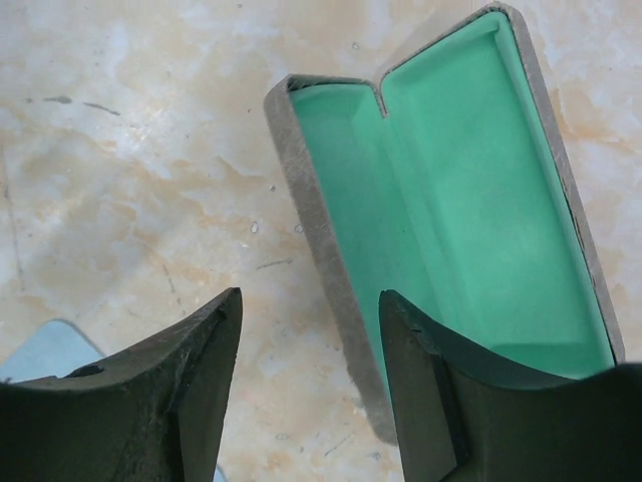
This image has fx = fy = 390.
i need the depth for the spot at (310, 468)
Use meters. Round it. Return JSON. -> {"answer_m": 0.22}
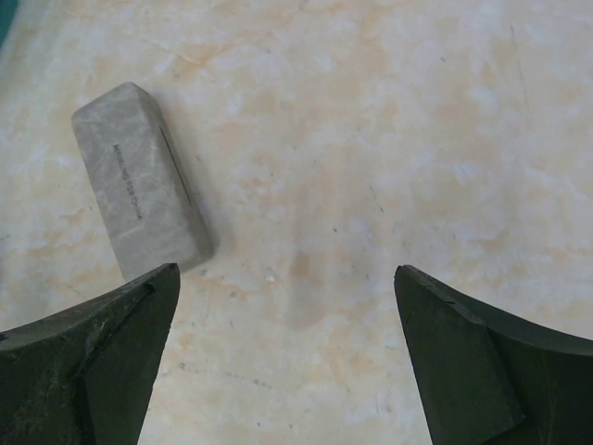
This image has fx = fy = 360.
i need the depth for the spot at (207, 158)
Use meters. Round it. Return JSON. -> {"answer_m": 0.31}
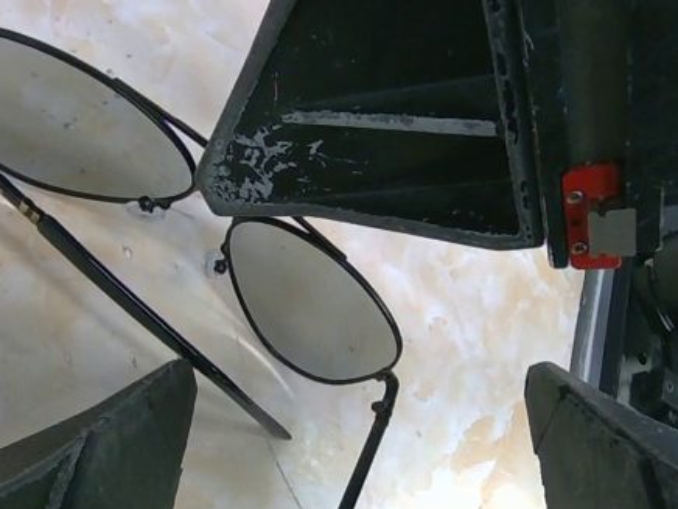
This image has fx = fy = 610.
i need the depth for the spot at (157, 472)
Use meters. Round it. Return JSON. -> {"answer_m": 0.12}
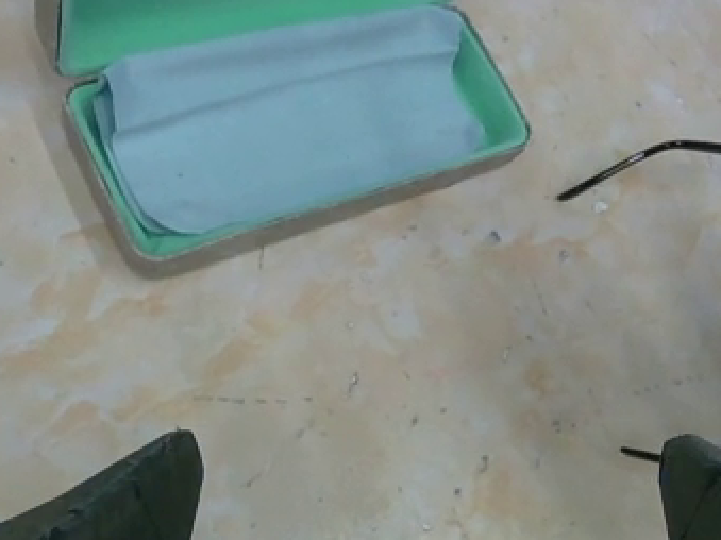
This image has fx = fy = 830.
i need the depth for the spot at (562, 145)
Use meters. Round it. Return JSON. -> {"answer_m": 0.35}
